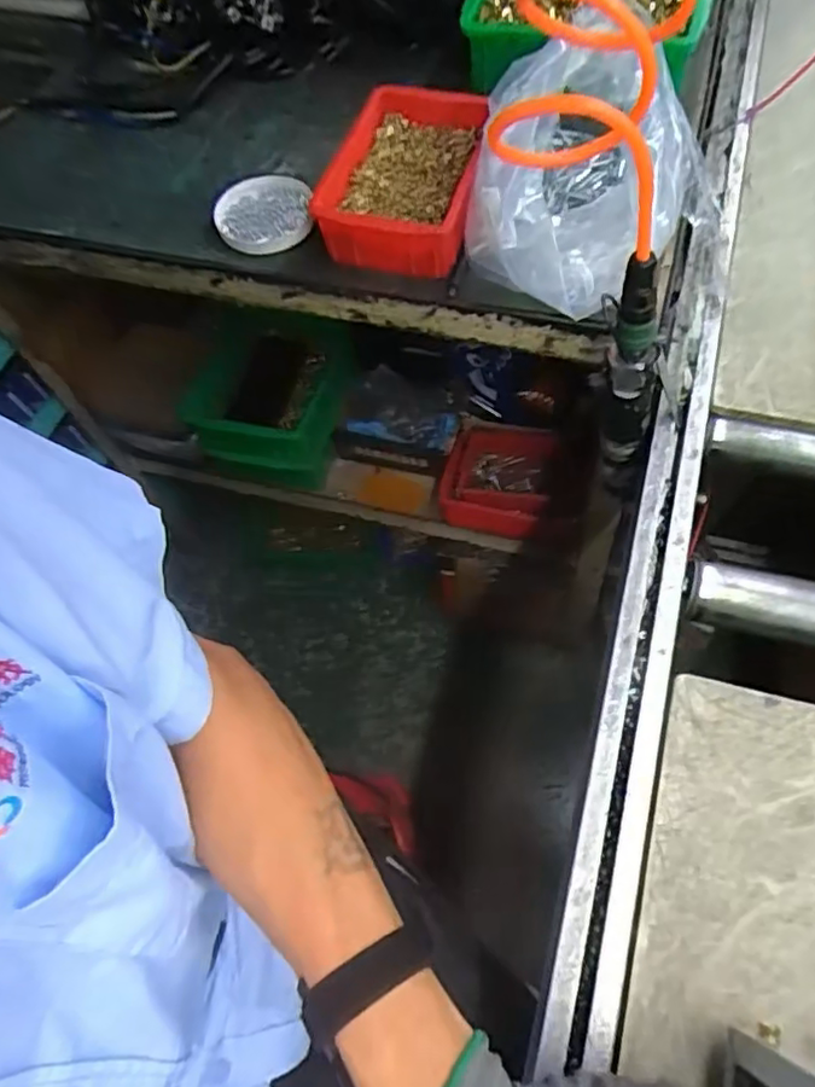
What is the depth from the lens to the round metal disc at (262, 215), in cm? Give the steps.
Edge pixels: (212, 218), (312, 218)
Physical size across the view ~ 10.0 cm
Size in pixels = 312 - 212 = 100 px
Focal length ~ 690 px
Depth = focal length * physical size / size in pixels = 690 * 10.0 / 100 = 69.0 cm
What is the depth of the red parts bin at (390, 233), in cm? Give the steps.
Edge pixels: (413, 86), (376, 271)
Physical size across the view ~ 18.2 cm
Size in pixels = sqrt((413 - 376)**2 + (271 - 86)**2) = 189 px
Depth = focal length * physical size / size in pixels = 690 * 18.2 / 189 = 66.4 cm
